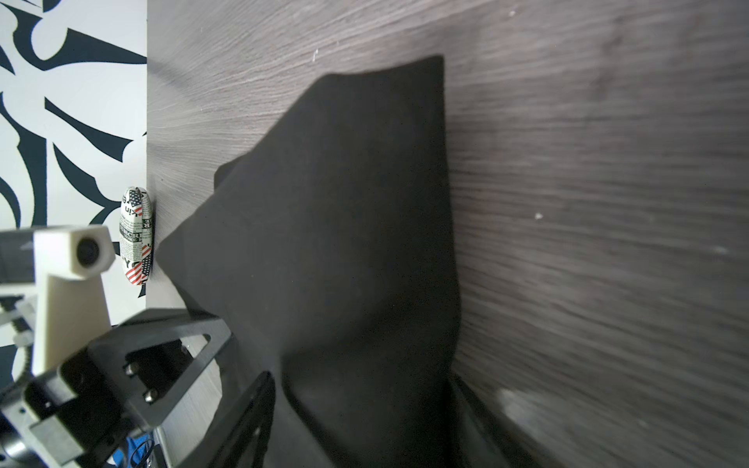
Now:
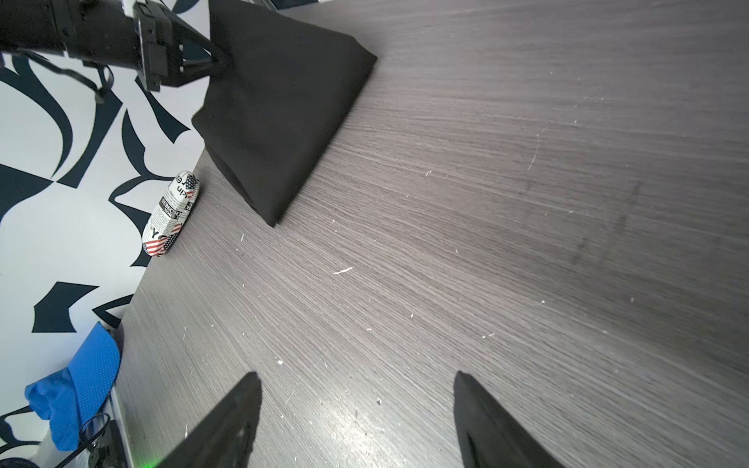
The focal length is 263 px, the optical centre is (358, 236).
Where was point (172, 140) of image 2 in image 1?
[119, 159]
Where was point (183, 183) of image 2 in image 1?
[128, 201]
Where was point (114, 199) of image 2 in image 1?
hidden
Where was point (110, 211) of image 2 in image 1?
hidden
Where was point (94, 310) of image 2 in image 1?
hidden
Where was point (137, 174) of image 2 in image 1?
[100, 208]
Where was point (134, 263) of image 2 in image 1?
[141, 293]
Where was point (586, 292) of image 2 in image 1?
[645, 161]
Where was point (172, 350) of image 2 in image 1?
hidden
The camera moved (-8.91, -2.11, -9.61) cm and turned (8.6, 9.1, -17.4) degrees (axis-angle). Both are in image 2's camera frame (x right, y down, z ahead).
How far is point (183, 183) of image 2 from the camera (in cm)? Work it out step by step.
Same point in image 1: (128, 201)
Lens distortion: small
With the camera's turn undone = (128, 201) rotated by (-8.6, -9.1, 17.4) degrees = (71, 155)
Disparity in x = 71 − 183 = -112 px
Pixels from centre = 71 − 358 = -287 px
Depth = (focal length × move right − pixels from centre × move ahead) / disparity = (263 × (-8.91) − (-287) × (-9.61)) / (-112) = (-2343.33 − 2758.07) / (-112) = -5101.4 / (-112) = 45.5 cm
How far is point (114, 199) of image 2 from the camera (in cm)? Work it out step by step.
Same point in image 1: hidden, so can't triangulate
Depth ≈ 50.4 cm
